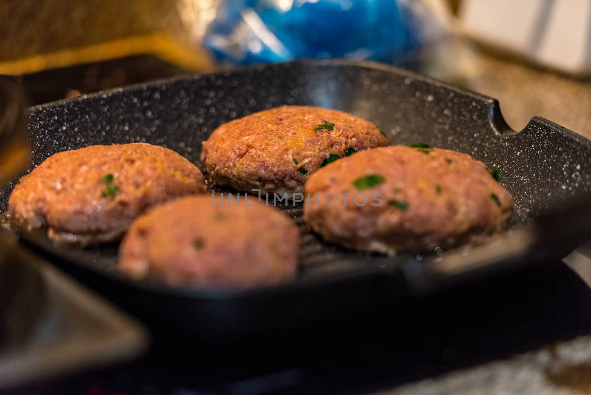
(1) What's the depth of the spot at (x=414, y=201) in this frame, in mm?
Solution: Roughly 400 mm from the viewpoint.
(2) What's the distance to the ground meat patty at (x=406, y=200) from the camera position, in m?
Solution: Estimated at 0.401 m.
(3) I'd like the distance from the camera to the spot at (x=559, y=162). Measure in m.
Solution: 0.439 m.
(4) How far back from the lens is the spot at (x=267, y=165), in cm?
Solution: 46.3 cm or so.
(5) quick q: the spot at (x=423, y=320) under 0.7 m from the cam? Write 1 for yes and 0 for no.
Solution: 1
